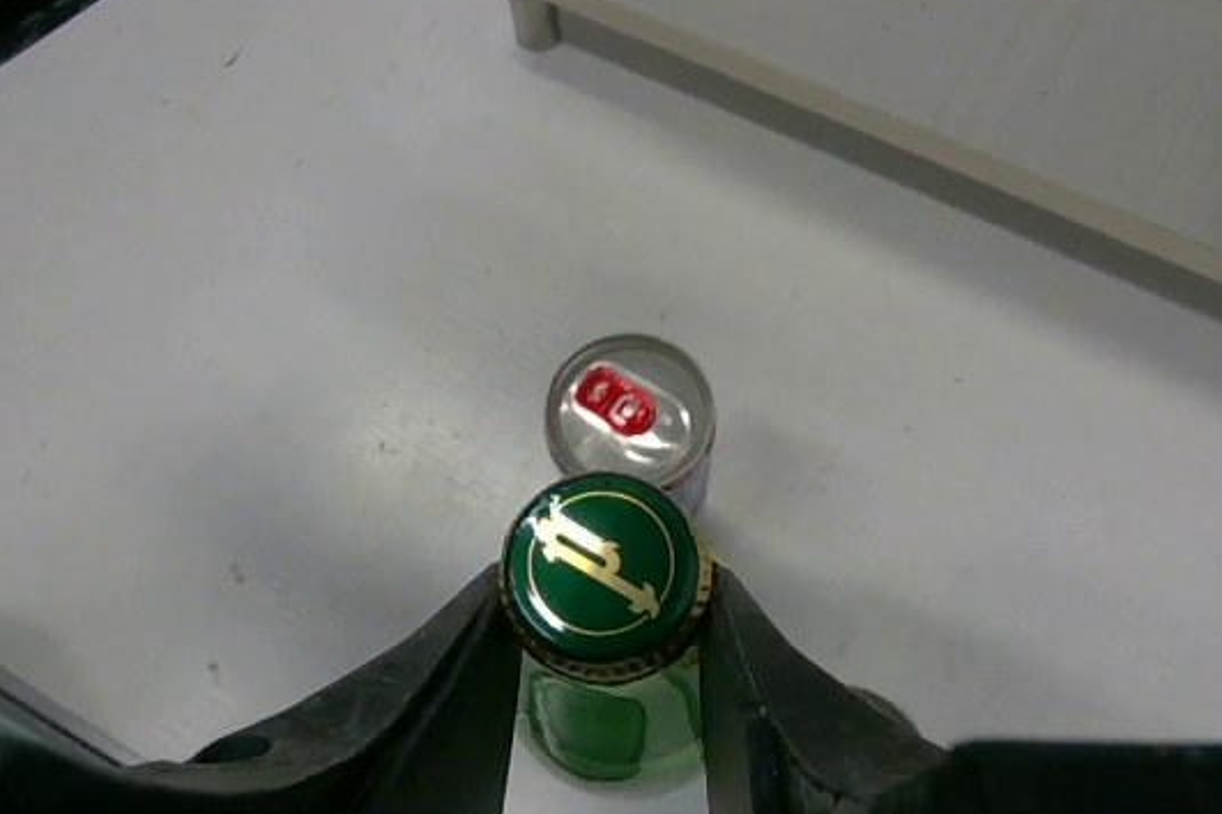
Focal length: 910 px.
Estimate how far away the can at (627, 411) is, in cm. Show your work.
Actual size ~ 5.1 cm
Endpoints: (551, 388), (714, 438)
Size in pixels = sqrt((714 - 551)**2 + (438 - 388)**2) = 170 px
Depth = focal length * actual size / size in pixels = 910 * 5.1 / 170 = 27.3 cm
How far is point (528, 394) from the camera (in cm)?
41.4
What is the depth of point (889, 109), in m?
0.377
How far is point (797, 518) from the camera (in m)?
0.393
